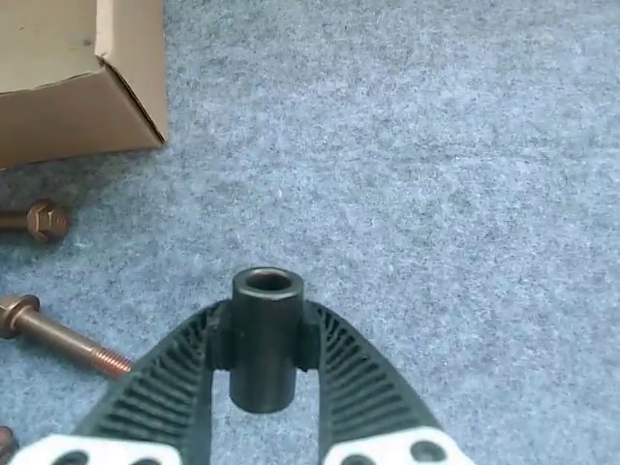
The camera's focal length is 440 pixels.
1. how far away is the spot at pixel x=47, y=161 from the camera in this shot
Use a full sentence.
The spot at pixel x=47, y=161 has a depth from the camera of 22.1 cm.
2. Please report the distance between the lens and the black sleeve located at x=263, y=339. Use a full sentence.
Seen from the camera, the black sleeve located at x=263, y=339 lies at a depth of 11.0 cm.
3. Now find how far the black sleeve located at x=263, y=339 is from the spot at pixel x=235, y=379. Use a full sentence.
From the spot at pixel x=235, y=379 to the black sleeve located at x=263, y=339 it is 1.6 cm.
4. Does the camera see the spot at pixel x=602, y=230 at a greater distance than the spot at pixel x=235, y=379?
Yes.
